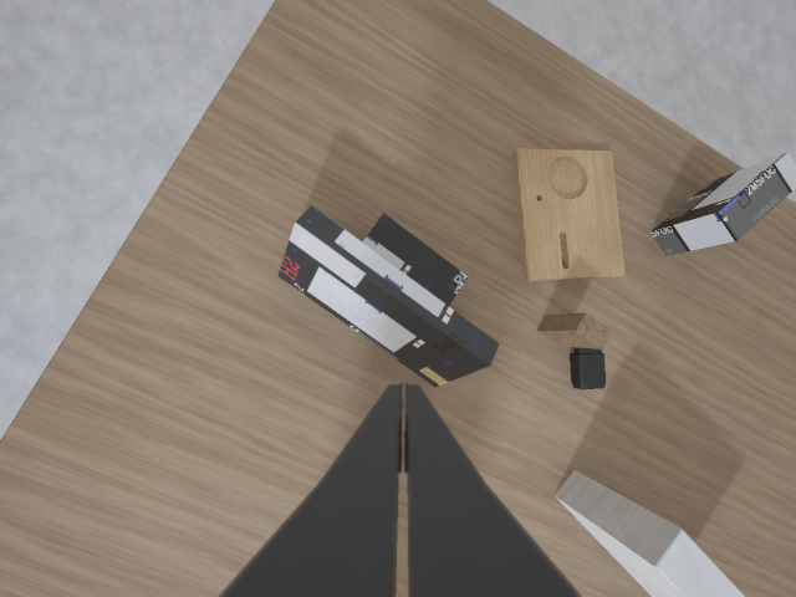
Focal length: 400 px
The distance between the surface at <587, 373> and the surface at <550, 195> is 17.3 centimeters.
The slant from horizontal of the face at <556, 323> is 90°.
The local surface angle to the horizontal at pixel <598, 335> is 1°.
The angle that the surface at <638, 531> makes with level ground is 90°.
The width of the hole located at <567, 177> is 4.3 centimeters.
